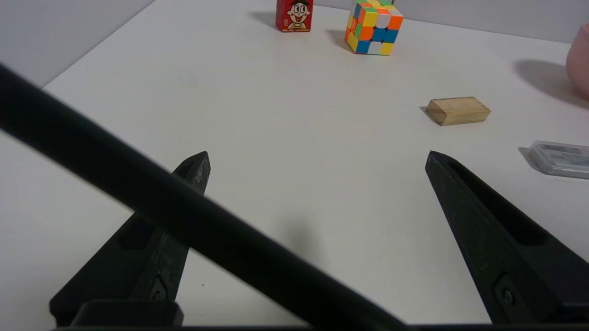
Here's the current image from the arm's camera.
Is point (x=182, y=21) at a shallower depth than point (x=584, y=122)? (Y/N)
N.
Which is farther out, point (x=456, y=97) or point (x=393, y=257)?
Point (x=456, y=97).
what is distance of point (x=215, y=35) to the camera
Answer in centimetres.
Approx. 41.8 cm.
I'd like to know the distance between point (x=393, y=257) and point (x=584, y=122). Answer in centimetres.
Approx. 34.5 cm.
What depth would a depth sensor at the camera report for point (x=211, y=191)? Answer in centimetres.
Approx. 21.7 cm.
